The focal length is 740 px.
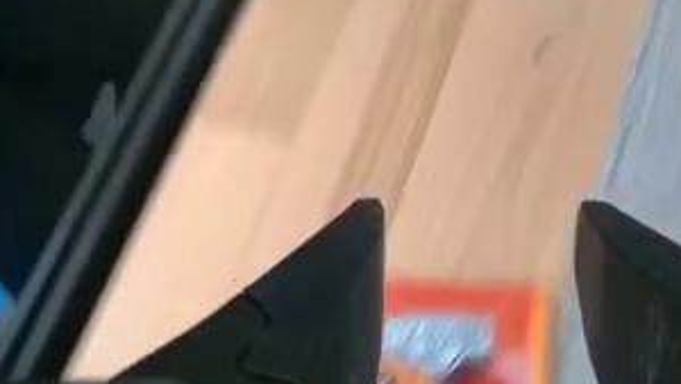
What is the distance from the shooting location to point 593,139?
220 millimetres

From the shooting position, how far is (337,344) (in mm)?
73

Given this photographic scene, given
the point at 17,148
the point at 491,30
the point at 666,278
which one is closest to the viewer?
the point at 666,278

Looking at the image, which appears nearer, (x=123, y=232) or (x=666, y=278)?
(x=666, y=278)

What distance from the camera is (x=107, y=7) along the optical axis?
64.0 centimetres

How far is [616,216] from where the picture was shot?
0.325 ft

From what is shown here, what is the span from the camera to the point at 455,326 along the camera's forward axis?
20.8 cm

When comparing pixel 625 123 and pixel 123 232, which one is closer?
pixel 625 123

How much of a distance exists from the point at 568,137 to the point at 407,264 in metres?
0.06

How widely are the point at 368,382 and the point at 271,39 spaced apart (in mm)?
198

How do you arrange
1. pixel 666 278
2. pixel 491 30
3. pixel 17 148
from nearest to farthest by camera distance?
1. pixel 666 278
2. pixel 491 30
3. pixel 17 148

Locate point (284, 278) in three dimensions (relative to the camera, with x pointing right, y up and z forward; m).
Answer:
(-0.006, -0.009, 0.082)

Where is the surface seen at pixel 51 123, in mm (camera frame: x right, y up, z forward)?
(-238, 58, 639)

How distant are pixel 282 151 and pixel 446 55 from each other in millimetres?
64

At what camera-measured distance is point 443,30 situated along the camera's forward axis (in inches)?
9.97

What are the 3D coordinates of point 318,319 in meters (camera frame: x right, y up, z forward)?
(-0.002, -0.012, 0.073)

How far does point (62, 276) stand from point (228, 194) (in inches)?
2.40

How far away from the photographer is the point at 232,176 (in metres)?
0.25

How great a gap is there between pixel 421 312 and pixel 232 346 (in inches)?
5.90

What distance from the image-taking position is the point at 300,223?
0.785ft

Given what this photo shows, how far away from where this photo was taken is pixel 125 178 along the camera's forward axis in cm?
26.5

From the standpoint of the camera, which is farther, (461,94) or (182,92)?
(182,92)

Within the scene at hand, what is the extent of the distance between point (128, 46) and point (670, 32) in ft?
1.65
